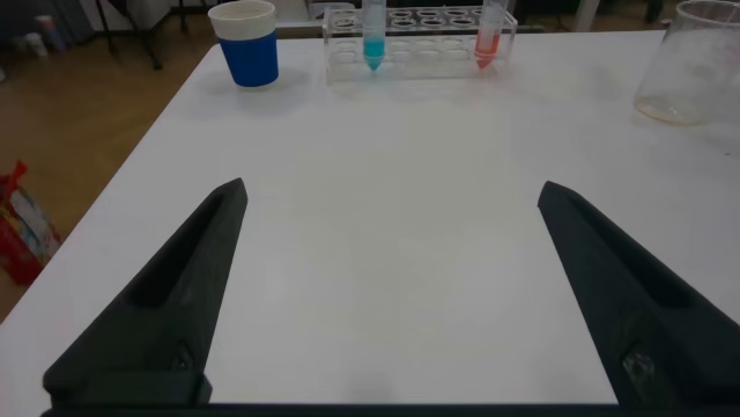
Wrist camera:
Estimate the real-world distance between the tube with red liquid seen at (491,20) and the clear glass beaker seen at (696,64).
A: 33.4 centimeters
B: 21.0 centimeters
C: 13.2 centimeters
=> B
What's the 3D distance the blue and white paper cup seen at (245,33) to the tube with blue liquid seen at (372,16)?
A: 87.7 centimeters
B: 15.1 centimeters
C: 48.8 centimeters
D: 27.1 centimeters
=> B
